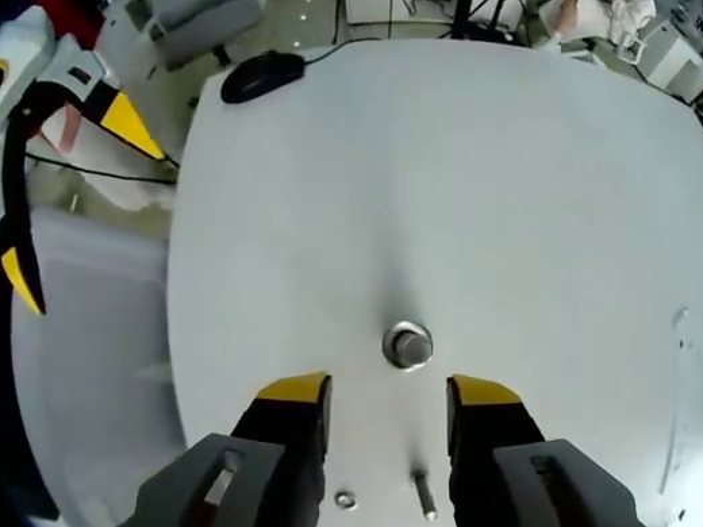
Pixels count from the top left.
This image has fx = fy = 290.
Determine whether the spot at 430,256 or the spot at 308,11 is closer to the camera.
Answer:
The spot at 430,256.
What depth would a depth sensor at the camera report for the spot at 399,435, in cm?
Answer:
19.4cm.
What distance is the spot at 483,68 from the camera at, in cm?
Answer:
27.7cm.
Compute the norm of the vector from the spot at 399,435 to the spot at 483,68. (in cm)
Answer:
41.7cm.
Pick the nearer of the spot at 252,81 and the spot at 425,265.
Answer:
The spot at 425,265.
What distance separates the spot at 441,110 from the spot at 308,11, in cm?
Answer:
188.9cm.
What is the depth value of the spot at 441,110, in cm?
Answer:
26.3cm.
